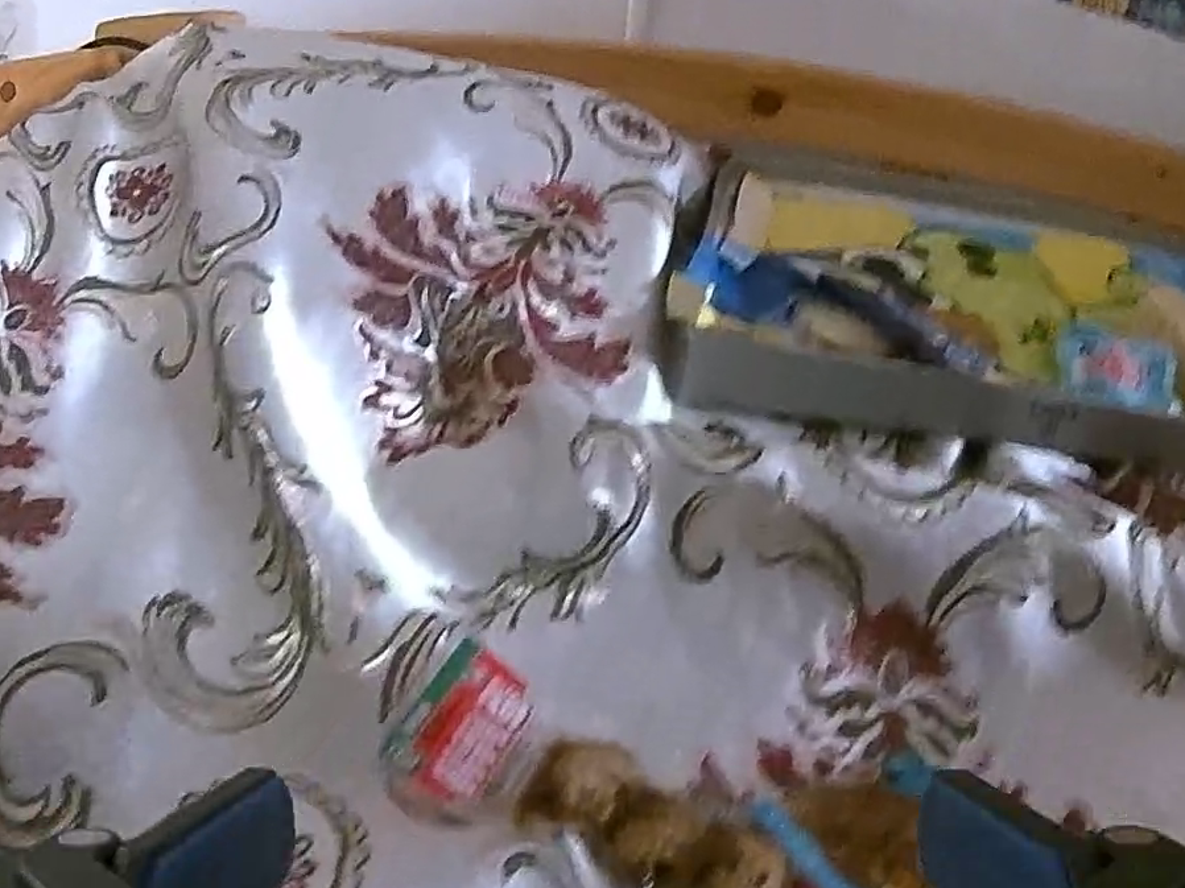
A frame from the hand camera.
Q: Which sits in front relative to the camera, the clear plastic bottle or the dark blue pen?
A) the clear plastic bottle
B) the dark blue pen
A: A
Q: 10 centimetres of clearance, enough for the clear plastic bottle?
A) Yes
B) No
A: A
